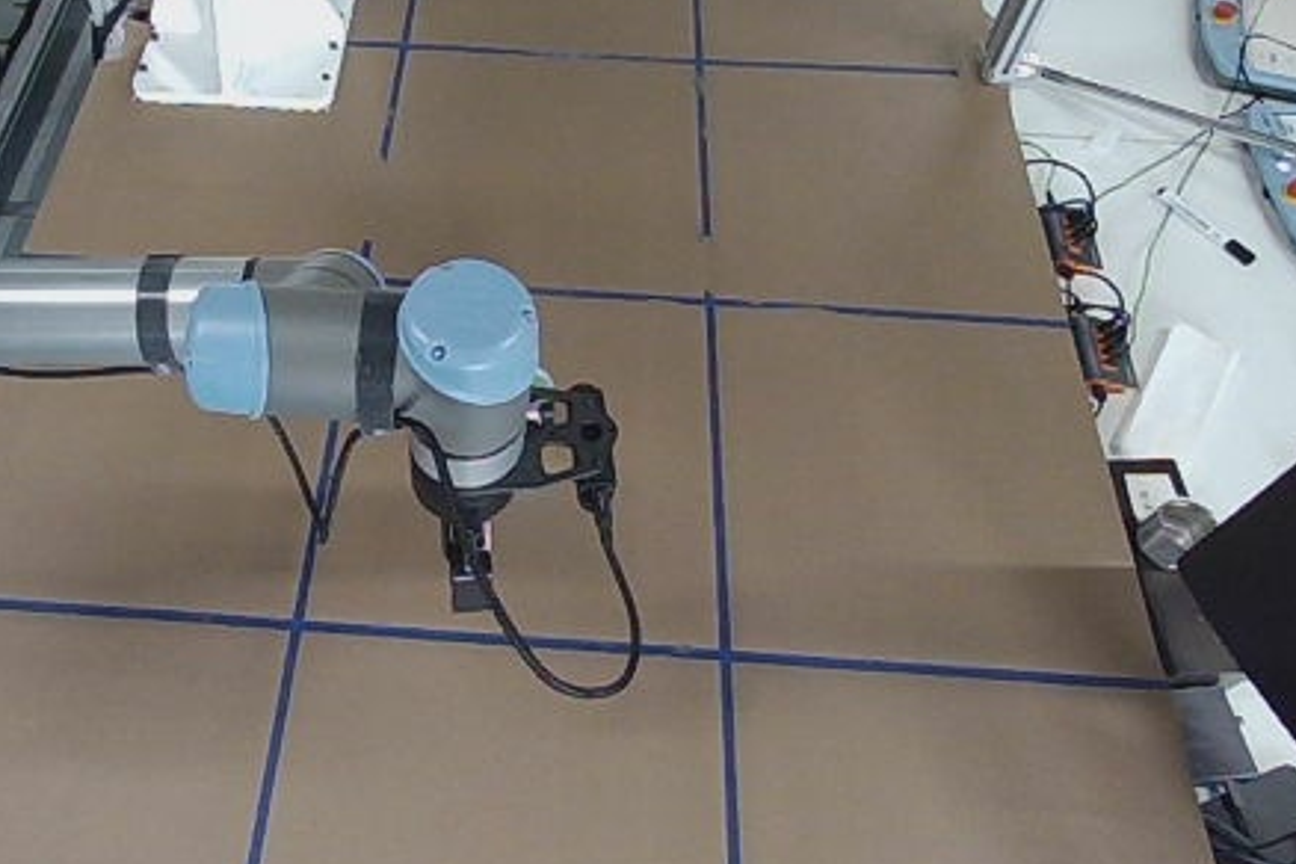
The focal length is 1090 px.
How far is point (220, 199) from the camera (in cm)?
132.7
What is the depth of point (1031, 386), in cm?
117.8
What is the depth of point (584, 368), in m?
1.189
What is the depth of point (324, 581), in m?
1.050
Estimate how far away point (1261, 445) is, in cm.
125.2
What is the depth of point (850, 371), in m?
1.188
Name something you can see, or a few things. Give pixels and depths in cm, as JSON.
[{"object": "silver metal cylinder", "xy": [1164, 537], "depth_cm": 108.2}]
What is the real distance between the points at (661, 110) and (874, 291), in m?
0.364
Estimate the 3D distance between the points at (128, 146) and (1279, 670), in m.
1.313
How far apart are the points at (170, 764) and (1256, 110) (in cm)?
162.9
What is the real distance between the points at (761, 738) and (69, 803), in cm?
60.2
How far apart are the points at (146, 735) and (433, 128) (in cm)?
78.2
